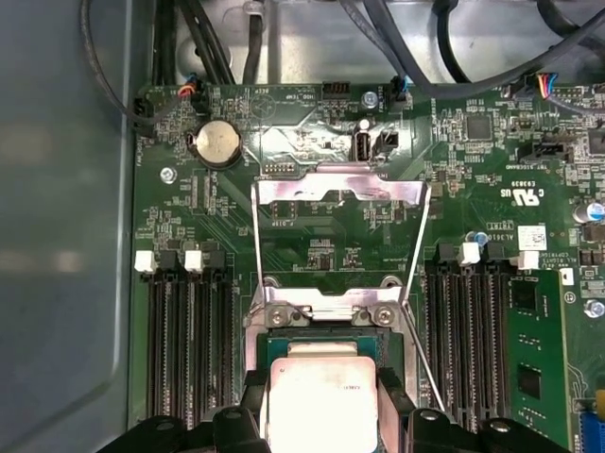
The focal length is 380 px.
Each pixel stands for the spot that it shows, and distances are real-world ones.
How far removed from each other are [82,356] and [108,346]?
18 mm

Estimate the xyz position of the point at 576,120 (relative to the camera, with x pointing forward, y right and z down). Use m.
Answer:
(0.177, 0.131, -0.053)

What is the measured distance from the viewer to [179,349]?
0.539 feet

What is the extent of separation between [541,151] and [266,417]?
161 millimetres

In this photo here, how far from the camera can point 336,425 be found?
143 millimetres

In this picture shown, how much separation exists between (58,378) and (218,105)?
0.128m

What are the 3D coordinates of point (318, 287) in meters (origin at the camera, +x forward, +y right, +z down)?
(0.167, 0.008, 0.025)

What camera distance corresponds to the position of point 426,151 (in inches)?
6.91

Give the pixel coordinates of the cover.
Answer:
[339, 188]

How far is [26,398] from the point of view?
109 mm

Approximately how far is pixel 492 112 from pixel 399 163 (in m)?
0.052

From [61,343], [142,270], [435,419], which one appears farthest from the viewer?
[142,270]

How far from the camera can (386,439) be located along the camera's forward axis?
12.9 cm

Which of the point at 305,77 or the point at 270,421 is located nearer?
the point at 270,421

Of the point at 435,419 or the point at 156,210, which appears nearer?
the point at 435,419

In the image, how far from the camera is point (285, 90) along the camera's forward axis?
17.8 cm

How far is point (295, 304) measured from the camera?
0.163 m

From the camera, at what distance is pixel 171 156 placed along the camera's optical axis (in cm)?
17.5
